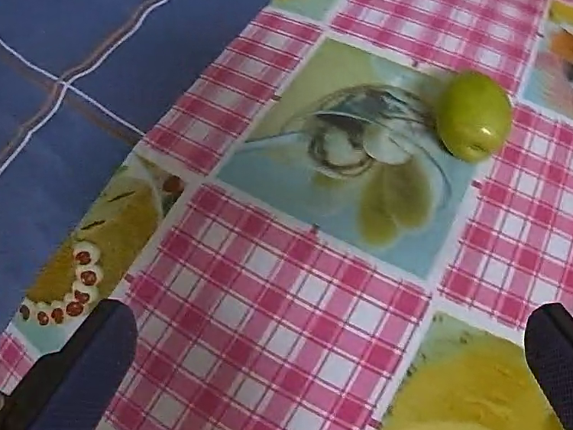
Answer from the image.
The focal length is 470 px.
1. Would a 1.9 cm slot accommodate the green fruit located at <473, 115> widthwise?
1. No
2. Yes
1. No
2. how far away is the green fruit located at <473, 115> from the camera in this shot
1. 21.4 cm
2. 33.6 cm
1. 21.4 cm
